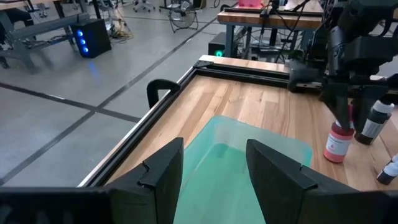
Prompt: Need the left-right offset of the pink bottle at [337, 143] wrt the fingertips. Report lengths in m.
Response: Roughly 0.240 m to the right for the pink bottle at [337, 143].

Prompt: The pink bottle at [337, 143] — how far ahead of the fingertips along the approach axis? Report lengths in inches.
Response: Still 9.1 in.

